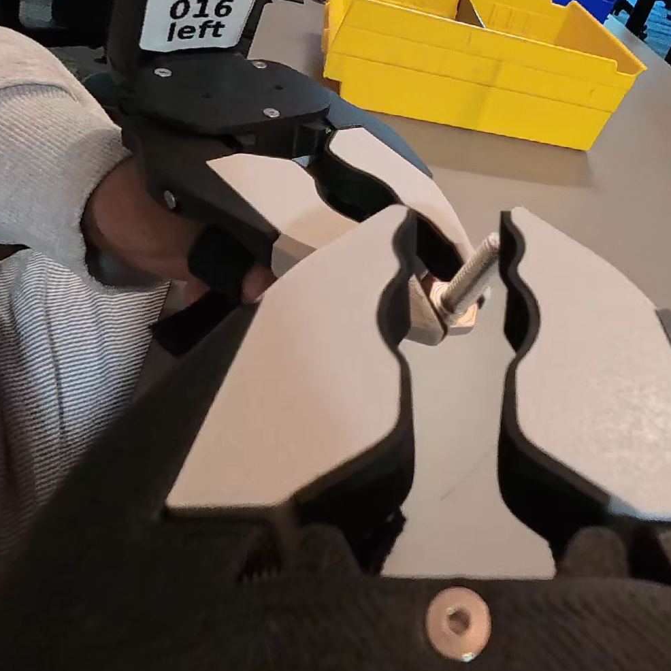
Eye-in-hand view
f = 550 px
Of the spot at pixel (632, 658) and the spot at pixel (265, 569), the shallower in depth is the spot at pixel (632, 658).
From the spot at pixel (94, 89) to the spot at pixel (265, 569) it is 289 mm.
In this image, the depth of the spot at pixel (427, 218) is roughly 179 mm.
